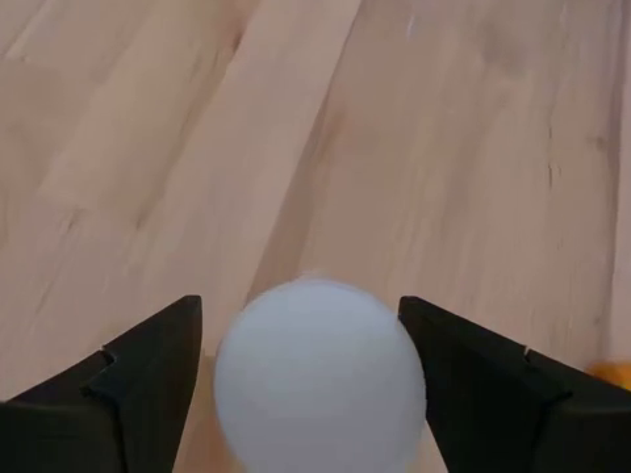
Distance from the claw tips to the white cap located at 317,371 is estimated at 0.8 in.
